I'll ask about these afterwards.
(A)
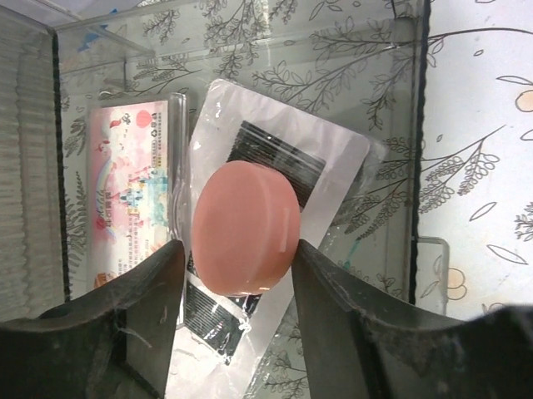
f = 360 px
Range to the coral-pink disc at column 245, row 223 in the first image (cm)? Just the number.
13.2
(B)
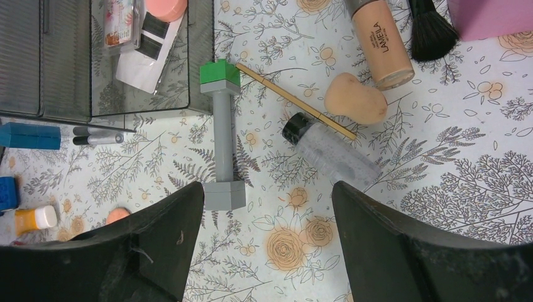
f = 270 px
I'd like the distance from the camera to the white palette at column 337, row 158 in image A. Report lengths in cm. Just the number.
16.0
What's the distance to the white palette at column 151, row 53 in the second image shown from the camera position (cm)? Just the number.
34.9
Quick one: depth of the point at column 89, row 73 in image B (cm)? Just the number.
31.8
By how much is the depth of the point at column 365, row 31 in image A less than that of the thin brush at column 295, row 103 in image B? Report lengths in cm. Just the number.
12.0
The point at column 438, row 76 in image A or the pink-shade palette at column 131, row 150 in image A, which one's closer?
point at column 438, row 76 in image A
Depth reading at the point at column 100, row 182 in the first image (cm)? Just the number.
18.2
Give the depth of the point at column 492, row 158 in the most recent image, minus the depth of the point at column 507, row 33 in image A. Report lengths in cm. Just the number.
7.6
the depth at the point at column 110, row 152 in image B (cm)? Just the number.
38.6
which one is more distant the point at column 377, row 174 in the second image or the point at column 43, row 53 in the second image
point at column 43, row 53 in the second image
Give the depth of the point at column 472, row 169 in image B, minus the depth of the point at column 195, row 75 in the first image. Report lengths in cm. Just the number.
3.5
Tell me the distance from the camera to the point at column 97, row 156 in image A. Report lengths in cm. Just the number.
18.3
